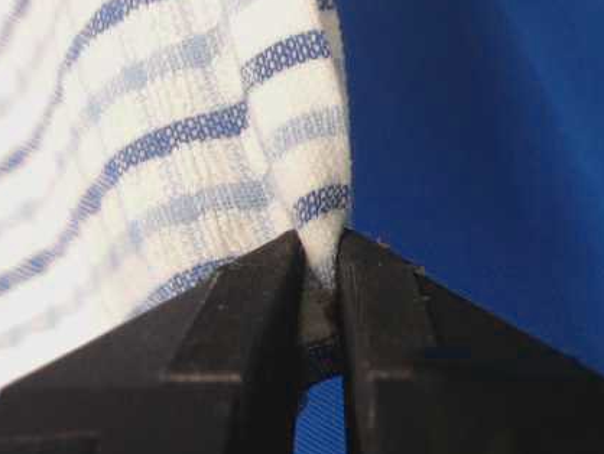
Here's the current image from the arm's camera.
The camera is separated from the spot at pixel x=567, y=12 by 0.306 m.
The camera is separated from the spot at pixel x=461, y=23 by 0.299 m.
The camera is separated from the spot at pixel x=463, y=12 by 0.301 m.
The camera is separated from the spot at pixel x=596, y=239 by 0.278 m.
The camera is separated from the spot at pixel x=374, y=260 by 0.132 m.
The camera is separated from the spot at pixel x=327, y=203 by 0.160 m.
